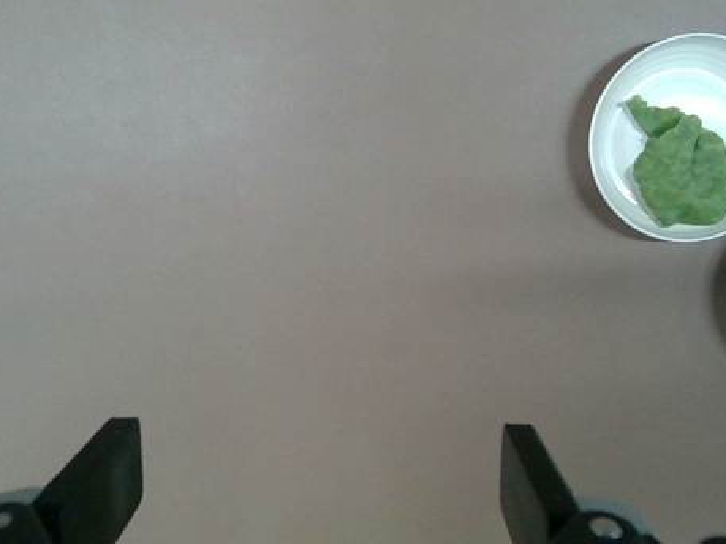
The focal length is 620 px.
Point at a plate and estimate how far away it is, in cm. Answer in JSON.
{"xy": [712, 76], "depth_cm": 59.0}
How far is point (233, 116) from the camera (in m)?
0.606
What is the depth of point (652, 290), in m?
0.629
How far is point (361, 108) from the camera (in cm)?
60.4
